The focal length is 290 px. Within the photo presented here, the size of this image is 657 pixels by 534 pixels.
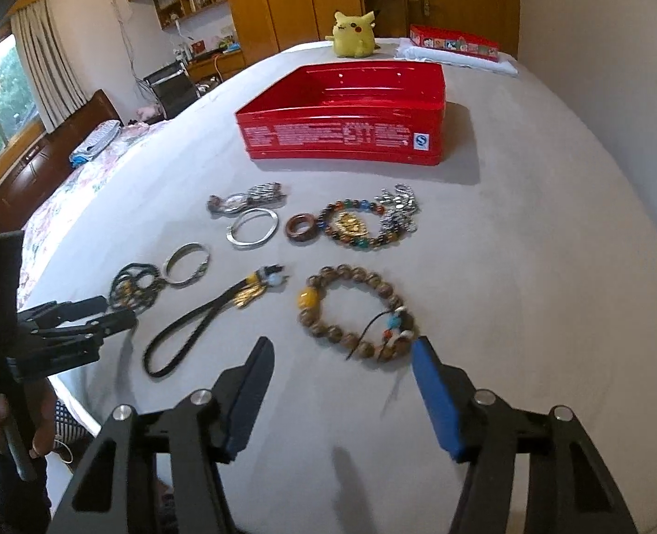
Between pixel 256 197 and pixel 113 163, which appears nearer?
pixel 256 197

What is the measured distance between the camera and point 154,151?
0.480m

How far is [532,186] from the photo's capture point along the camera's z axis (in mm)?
244

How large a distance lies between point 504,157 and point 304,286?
0.919ft

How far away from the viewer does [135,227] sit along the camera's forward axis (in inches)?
12.38

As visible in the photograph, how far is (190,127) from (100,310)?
17.24 inches

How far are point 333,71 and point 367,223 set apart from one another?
35.5 centimetres

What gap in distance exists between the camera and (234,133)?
0.422 m

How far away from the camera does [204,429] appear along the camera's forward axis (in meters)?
0.062

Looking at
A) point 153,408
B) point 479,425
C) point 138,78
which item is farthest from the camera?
point 138,78

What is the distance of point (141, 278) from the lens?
0.831ft

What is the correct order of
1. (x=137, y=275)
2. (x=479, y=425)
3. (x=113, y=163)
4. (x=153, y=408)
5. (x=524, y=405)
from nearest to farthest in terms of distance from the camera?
1. (x=479, y=425)
2. (x=524, y=405)
3. (x=153, y=408)
4. (x=137, y=275)
5. (x=113, y=163)

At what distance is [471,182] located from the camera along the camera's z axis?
0.258 metres

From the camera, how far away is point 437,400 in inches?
3.10

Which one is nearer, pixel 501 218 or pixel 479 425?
pixel 479 425

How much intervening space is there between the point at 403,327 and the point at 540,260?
0.451 ft

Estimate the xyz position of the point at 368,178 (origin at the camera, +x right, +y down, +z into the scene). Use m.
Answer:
(0.040, -0.091, 0.282)

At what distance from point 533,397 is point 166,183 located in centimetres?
48.7

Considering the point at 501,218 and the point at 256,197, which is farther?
the point at 256,197

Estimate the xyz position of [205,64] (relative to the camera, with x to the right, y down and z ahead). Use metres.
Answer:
(-1.203, -1.938, 2.045)

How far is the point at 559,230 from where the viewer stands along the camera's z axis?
205 millimetres

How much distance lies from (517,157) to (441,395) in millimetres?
335

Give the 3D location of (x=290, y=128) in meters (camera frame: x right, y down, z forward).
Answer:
(-0.045, -0.158, 0.299)
